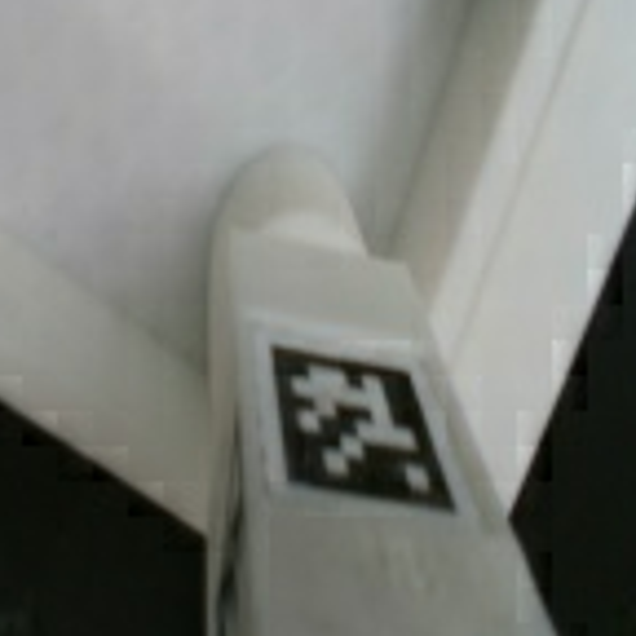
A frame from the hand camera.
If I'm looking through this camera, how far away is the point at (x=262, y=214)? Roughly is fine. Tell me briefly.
From the viewpoint of this photo, the point at (x=262, y=214) is 5 in away.
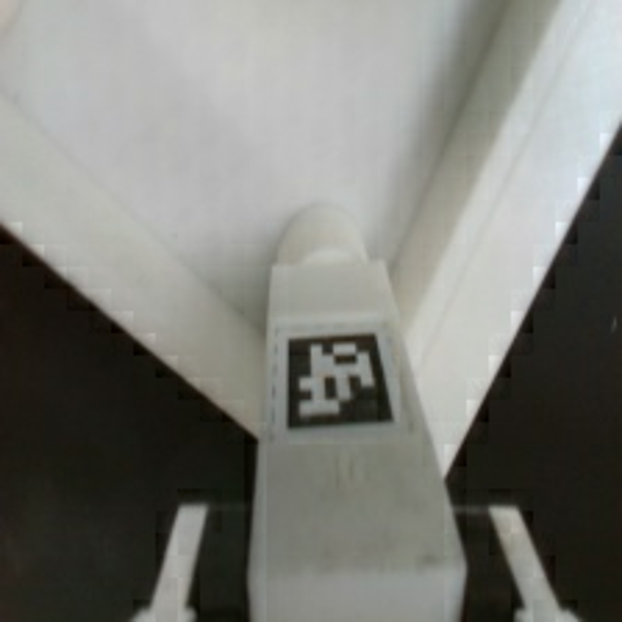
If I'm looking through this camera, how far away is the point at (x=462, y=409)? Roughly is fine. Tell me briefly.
From the viewpoint of this photo, the point at (x=462, y=409) is 5 in away.
